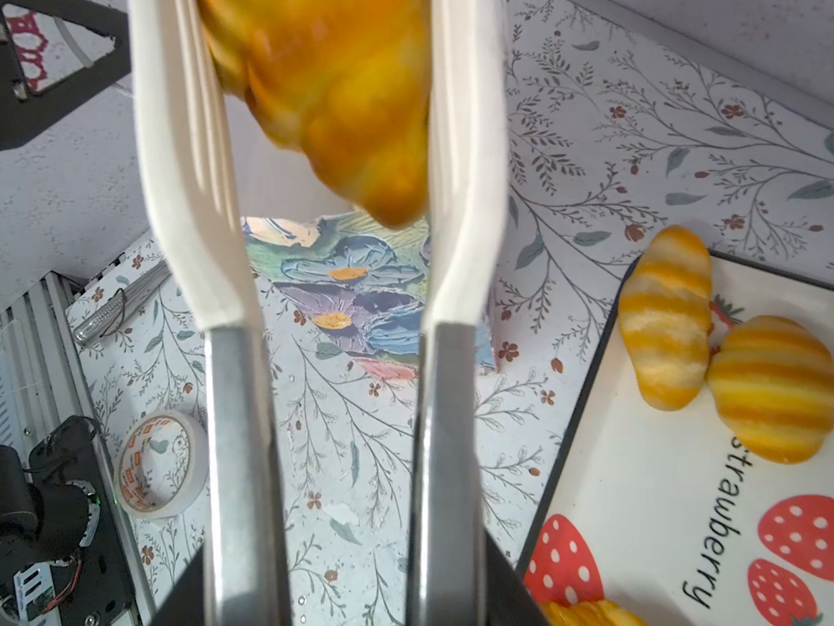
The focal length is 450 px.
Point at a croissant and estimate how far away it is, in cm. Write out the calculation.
Position in the image: (671, 283)
Endpoints: (662, 409), (666, 228)
Span in pixels = sqrt((666 - 662)^2 + (409 - 228)^2) = 181 px
Physical span: about 13.1 cm
Distance = focal length * physical span / span in pixels = 450 * 13.1 / 181 = 32.6 cm
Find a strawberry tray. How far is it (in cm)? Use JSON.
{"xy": [823, 569], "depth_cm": 28.3}
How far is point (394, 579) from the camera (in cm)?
35.4
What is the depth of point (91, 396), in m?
0.519
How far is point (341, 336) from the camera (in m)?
0.314
